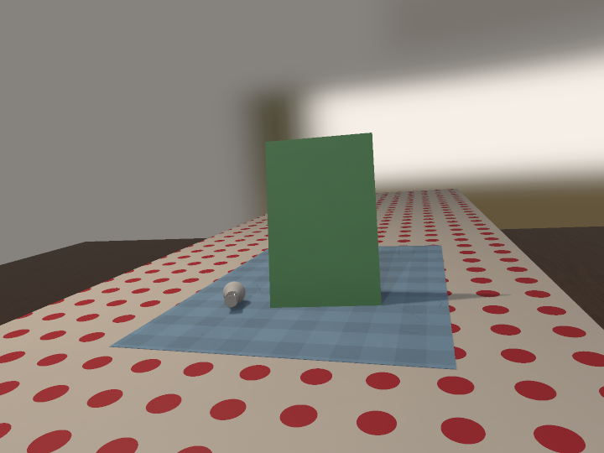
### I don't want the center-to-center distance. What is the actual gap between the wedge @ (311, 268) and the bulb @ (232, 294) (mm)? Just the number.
27

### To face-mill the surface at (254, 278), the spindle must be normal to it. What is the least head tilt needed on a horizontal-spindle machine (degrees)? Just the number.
90

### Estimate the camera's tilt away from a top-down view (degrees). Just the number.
81

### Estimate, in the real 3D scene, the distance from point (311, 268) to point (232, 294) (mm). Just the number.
75

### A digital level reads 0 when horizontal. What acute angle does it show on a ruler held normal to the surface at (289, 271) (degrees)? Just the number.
14

